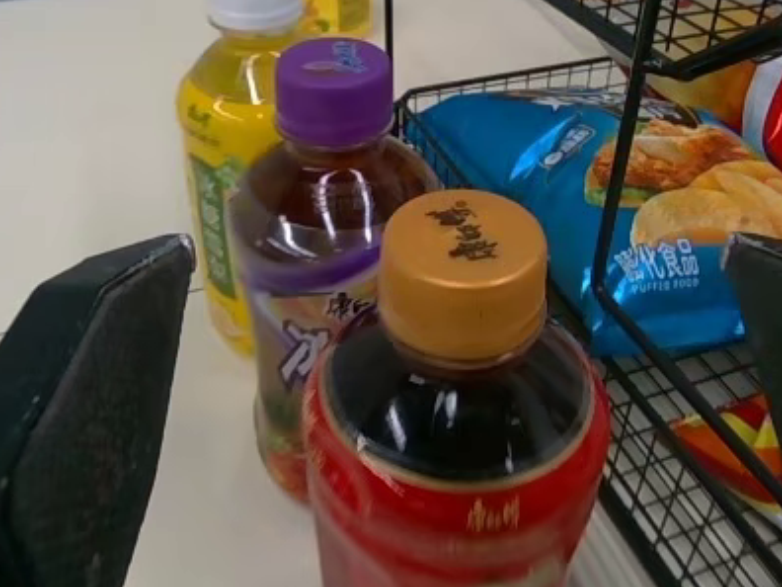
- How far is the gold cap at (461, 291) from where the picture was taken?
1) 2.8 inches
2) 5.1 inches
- 2)
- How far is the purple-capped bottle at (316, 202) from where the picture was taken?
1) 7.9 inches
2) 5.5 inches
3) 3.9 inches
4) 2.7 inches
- 1)
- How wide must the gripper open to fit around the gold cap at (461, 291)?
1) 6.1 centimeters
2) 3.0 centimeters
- 2)
